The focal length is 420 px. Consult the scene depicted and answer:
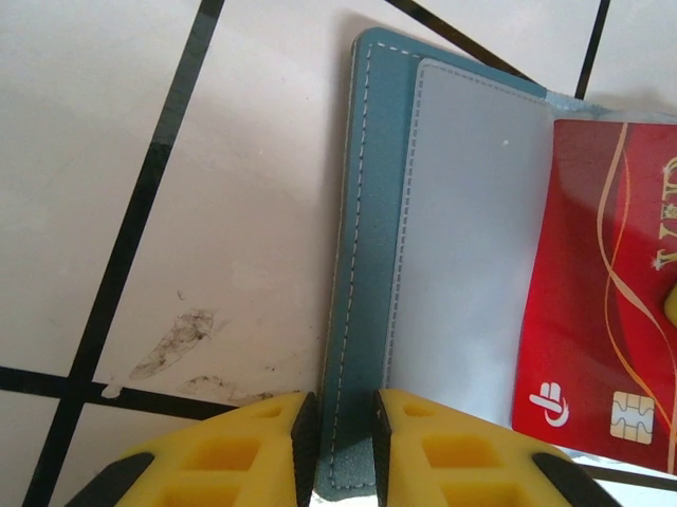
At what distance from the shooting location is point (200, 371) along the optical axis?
0.084 m

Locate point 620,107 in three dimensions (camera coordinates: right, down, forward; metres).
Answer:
(0.088, -0.046, 0.128)

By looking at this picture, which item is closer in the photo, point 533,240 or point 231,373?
point 231,373

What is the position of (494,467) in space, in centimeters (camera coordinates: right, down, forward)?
(2.4, 3.2, 6.2)

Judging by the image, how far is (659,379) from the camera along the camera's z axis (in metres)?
0.100

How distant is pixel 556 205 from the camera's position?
0.114m

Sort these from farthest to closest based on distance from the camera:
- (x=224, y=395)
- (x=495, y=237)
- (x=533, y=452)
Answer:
(x=495, y=237), (x=224, y=395), (x=533, y=452)

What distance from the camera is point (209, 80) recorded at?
0.082 meters

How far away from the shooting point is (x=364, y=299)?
92 millimetres

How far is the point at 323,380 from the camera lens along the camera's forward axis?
0.092 m

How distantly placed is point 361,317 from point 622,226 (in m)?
0.075

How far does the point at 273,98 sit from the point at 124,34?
29mm

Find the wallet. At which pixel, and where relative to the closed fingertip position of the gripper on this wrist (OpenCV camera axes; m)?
(372, 190), offset (0.007, -0.048, -0.002)

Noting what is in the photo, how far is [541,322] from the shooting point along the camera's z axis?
0.363 ft

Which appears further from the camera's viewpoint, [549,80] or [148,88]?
[549,80]

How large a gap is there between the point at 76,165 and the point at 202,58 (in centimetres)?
3.1

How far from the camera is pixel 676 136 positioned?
0.345 feet

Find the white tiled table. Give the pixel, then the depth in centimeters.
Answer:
(160, 158), 7.9 centimeters

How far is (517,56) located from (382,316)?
0.262 feet
